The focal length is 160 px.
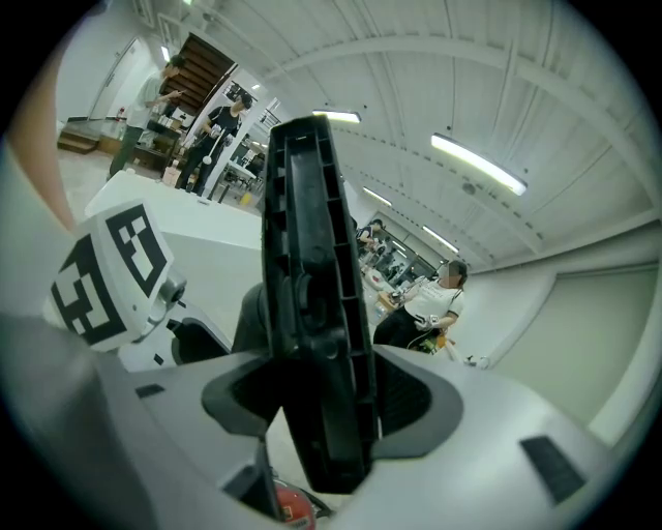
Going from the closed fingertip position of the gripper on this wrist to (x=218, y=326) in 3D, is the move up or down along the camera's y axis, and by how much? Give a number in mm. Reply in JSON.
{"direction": "down", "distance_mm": 385}

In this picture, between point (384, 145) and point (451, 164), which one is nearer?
point (451, 164)

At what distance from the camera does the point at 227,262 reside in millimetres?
916

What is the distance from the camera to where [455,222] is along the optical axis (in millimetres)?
3231

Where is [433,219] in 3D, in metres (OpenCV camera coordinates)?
(2.933, -1.342, 3.954)

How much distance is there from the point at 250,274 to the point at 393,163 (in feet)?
11.911

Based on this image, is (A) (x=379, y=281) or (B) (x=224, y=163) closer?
(B) (x=224, y=163)

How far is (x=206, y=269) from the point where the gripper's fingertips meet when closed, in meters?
1.056

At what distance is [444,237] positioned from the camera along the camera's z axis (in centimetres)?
376.5

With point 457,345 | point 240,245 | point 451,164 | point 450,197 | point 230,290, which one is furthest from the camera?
point 450,197

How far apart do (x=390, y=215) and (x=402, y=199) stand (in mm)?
708

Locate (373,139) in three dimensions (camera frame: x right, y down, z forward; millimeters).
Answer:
(873, -2660, 2685)

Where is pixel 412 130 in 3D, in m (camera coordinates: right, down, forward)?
(1.225, -2.076, 1.793)

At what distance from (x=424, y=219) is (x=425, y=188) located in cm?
133.8

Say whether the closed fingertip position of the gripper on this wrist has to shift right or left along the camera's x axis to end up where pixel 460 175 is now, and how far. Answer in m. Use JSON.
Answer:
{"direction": "right", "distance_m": 2.062}

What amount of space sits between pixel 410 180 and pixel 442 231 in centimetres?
173.0

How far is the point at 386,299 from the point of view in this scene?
320.6 centimetres

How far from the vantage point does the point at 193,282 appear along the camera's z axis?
79.5 cm

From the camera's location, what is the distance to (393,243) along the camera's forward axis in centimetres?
490.7

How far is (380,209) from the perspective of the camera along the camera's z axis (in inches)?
197.71

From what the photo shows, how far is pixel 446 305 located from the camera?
1244mm

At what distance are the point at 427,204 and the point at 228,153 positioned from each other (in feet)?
16.381

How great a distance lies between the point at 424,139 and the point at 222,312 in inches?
129.80

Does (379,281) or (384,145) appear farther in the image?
(379,281)

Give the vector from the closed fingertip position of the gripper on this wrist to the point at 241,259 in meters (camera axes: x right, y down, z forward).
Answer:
(-0.619, -0.103, 0.887)

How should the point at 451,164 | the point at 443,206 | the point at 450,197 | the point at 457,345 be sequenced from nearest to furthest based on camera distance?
1. the point at 451,164
2. the point at 457,345
3. the point at 450,197
4. the point at 443,206

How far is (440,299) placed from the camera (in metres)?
1.282
